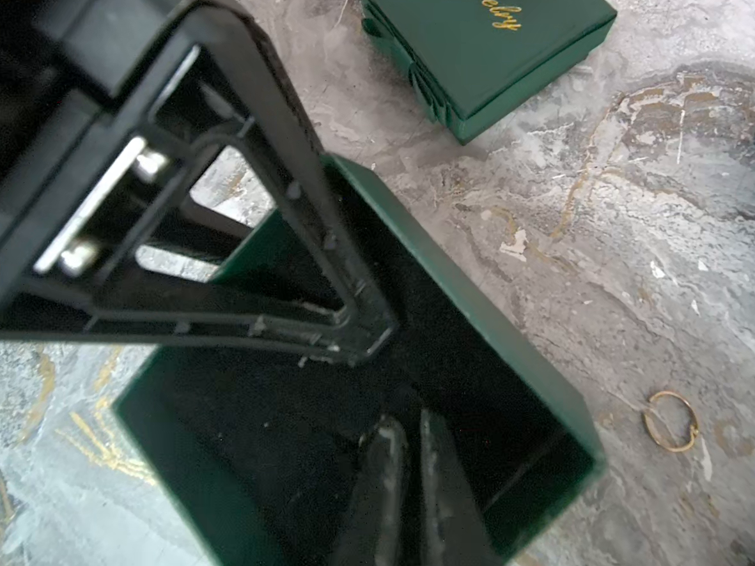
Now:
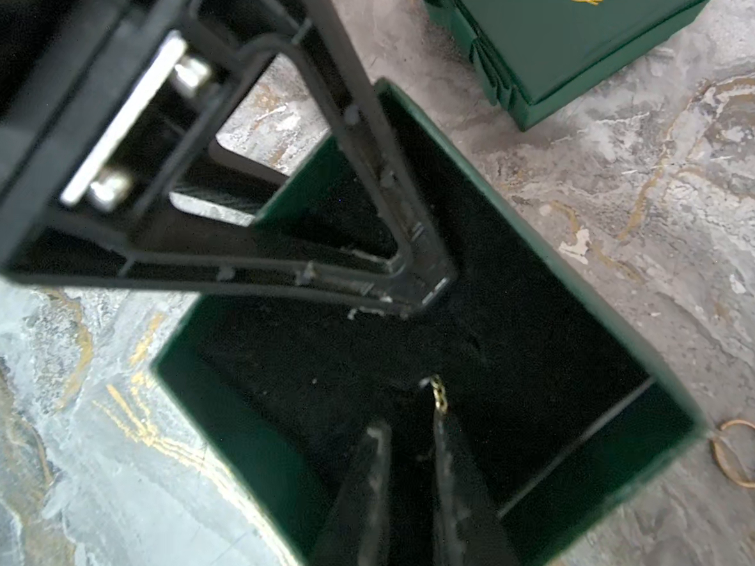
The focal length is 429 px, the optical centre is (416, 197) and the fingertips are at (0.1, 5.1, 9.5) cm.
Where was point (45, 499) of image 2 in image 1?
[5, 534]
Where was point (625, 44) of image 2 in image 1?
[541, 64]
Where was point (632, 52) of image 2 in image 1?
[552, 71]
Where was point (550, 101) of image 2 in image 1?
[480, 116]
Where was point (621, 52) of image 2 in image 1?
[539, 71]
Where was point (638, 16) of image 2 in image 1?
[551, 39]
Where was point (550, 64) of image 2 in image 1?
[478, 84]
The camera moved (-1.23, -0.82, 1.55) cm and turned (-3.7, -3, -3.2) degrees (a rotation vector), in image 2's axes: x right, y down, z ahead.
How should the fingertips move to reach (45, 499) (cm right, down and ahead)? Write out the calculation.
In image 1: (5, 534)
Lens distortion: small
With the camera's turn undone = (5, 534) rotated by (3.7, 3, 3.2) degrees = (47, 457)
Disparity in y = 457 - 499 = -42 px
Pixels from centre = 457 - 197 = 260 px
Depth = (focal length × move down - pixels from centre × move ahead) / disparity = (429 × (-0.82) - 260 × 1.55) / (-42) = (-351.78 - 403) / (-42) = -754.78 / (-42) = 18.0 cm
Right of the camera ≈ -15.6 cm
Down from the camera ≈ 11.9 cm
Offset = (right, down, depth) - fingertips = (-15.6, 11.9, 18.0) - (0.1, 5.1, 9.5) = (-15.7, 6.8, 8.5) cm
Between the fingers? no
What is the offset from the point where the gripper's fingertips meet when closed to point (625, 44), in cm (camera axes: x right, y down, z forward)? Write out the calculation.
In image 1: (541, 64)
Lens distortion: small
With the camera's turn undone = (541, 64) rotated by (3.7, 3, 3.2) degrees = (577, 39)
Disparity in x = 577 - 625 = -48 px
Pixels from centre = 577 - 416 = 161 px
Depth = (focal length × move right - pixels from centre × move ahead) / disparity = (429 × (-1.23) - 161 × 1.55) / (-48) = (-527.67 - 249.55) / (-48) = -777.22 / (-48) = 16.2 cm
Right of the camera ≈ 7.9 cm
Down from the camera ≈ -5.4 cm
Offset = (right, down, depth) - fingertips = (7.9, -5.4, 16.2) - (0.1, 5.1, 9.5) = (7.8, -10.5, 6.7) cm
Between the fingers? no
